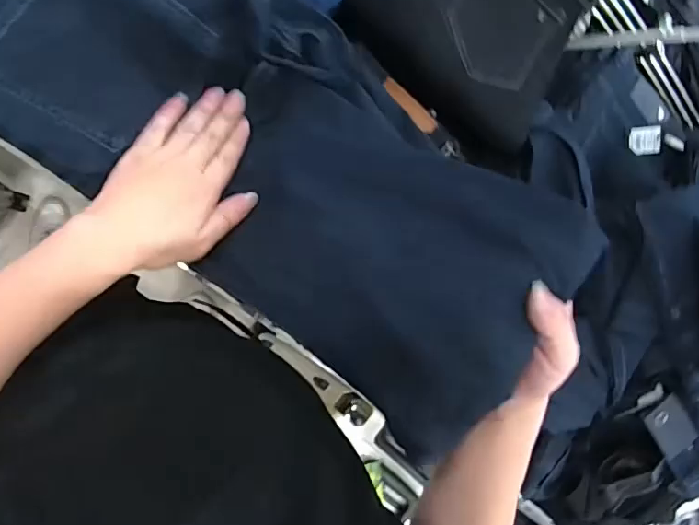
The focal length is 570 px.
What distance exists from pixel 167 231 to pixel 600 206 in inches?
21.66

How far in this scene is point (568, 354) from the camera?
0.337 m

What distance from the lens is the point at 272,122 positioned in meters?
0.471

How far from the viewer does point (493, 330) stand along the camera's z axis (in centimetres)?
32.3

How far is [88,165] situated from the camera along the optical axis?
1.365 ft

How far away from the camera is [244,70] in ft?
1.541

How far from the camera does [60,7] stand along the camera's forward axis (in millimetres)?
363

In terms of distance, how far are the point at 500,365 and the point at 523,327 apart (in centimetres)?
2.6

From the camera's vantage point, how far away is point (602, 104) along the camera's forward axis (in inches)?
31.68

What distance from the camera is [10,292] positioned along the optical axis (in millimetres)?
336

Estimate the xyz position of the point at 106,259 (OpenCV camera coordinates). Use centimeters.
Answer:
(-17.2, -0.4, 37.9)

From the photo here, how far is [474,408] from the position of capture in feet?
1.036

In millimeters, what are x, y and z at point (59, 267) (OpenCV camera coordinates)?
(-199, 1, 356)

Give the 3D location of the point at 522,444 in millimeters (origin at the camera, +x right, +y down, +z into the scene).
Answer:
(137, 129, 399)

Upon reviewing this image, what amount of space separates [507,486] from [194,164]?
357mm
